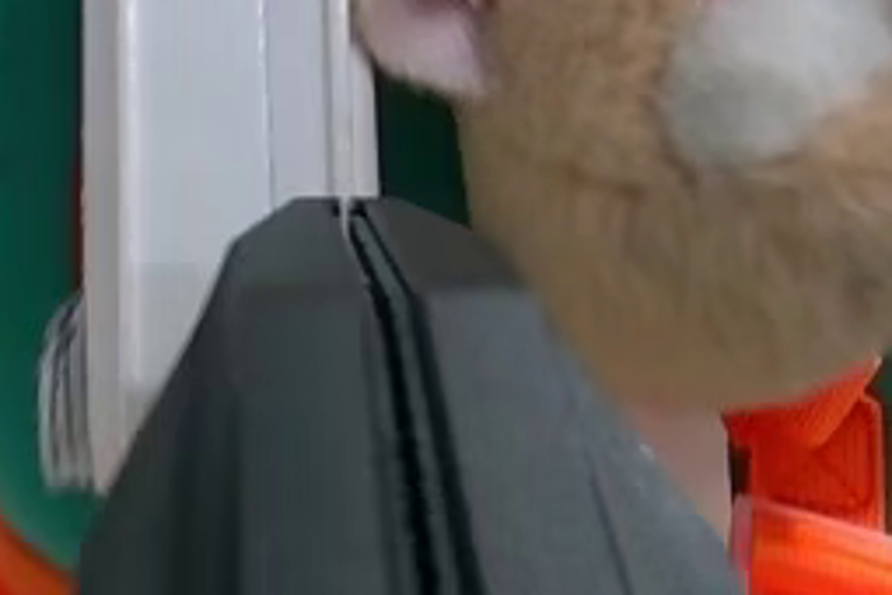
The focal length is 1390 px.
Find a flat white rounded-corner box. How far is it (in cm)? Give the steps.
Pixel: (222, 61)
Endpoints: (85, 110), (372, 110)
Size in pixels = 372 - 85 = 287 px
Real size ≈ 2.5 cm
Depth = focal length * real size / size in pixels = 1390 * 2.5 / 287 = 12.1 cm
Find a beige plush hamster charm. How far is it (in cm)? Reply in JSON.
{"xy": [774, 12], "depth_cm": 12.1}
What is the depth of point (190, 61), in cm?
11.9
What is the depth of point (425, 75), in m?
0.126
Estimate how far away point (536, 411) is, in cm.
6.8
